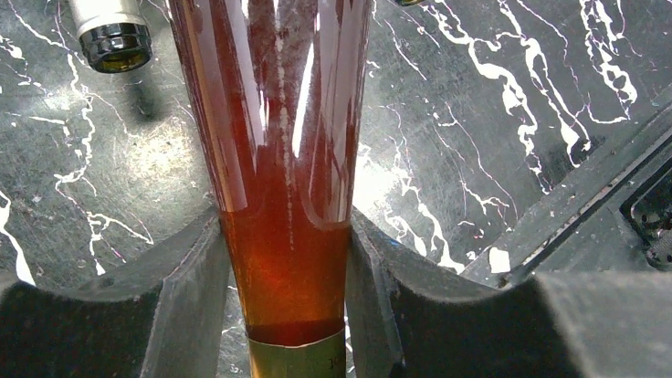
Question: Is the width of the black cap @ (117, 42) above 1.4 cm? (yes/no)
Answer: Yes.

